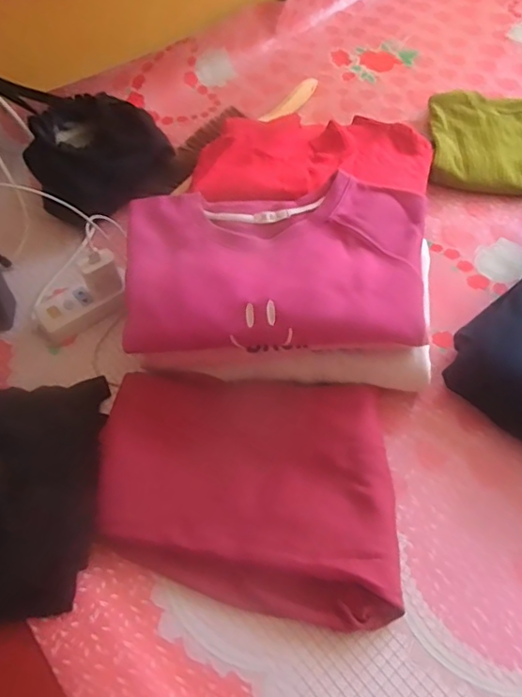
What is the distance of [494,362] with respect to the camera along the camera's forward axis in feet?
2.028

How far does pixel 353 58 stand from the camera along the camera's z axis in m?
1.108

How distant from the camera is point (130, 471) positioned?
589mm

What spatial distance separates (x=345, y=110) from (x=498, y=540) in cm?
78.2

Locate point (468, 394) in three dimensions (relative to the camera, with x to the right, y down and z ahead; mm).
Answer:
(238, 54, 643)

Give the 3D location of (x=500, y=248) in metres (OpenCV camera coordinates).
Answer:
(0.346, -0.144, 0.805)

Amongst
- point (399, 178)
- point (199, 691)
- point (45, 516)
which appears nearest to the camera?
point (199, 691)

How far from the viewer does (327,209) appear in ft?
2.159

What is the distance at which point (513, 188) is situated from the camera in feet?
2.768

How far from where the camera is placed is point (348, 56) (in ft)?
3.639

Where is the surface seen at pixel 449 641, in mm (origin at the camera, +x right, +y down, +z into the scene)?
(178, 277, 529)

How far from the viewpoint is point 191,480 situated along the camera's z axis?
0.588 meters

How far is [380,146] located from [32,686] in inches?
30.21

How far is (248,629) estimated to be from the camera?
1.790 ft

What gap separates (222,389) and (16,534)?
0.898 feet

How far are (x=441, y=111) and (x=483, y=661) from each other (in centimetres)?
83.6

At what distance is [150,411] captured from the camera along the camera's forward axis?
0.621 meters

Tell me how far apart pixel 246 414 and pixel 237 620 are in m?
0.209

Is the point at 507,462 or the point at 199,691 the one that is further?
the point at 507,462

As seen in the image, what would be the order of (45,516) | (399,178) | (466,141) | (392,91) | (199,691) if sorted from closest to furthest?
(199,691), (45,516), (399,178), (466,141), (392,91)

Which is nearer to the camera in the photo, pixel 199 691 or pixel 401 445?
pixel 199 691

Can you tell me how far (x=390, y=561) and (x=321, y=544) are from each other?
0.068 metres

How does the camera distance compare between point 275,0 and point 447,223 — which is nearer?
point 447,223
